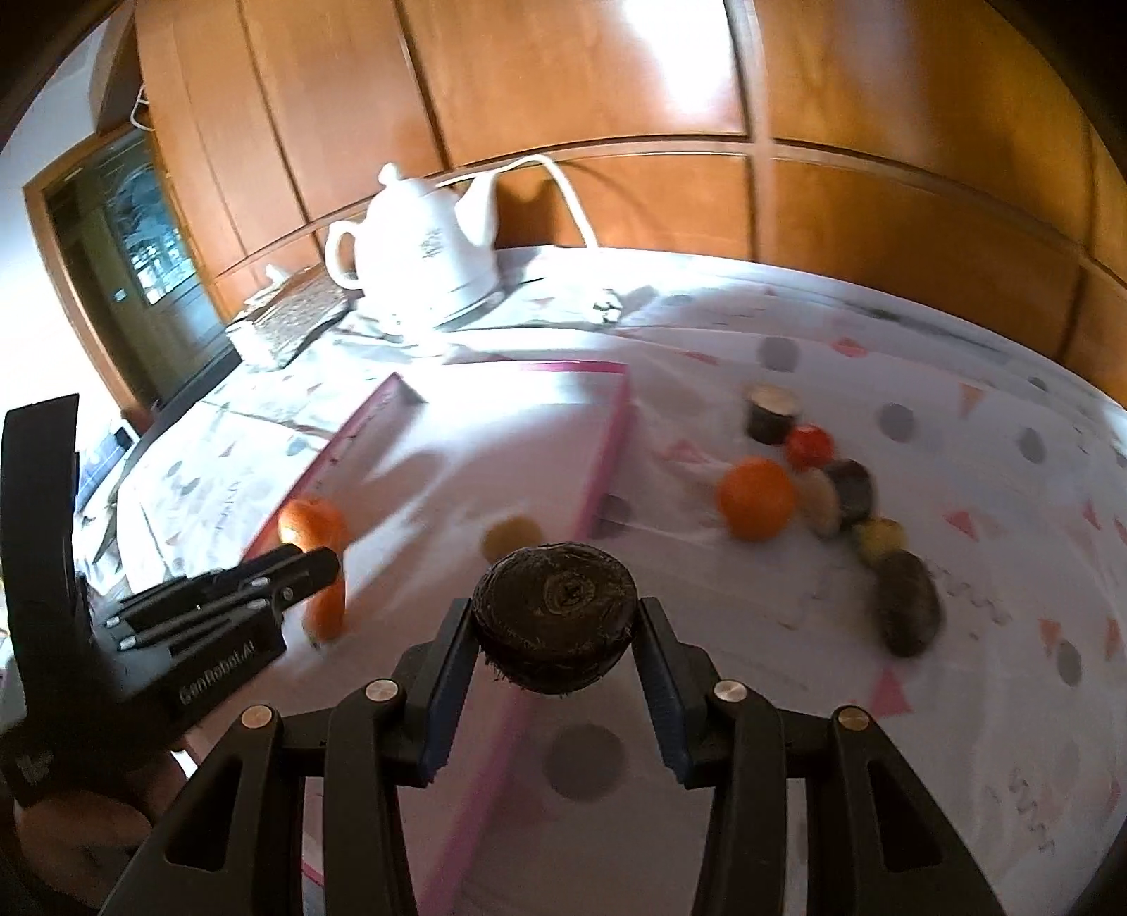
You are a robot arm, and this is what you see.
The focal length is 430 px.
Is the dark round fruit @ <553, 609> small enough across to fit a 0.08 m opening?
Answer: Yes
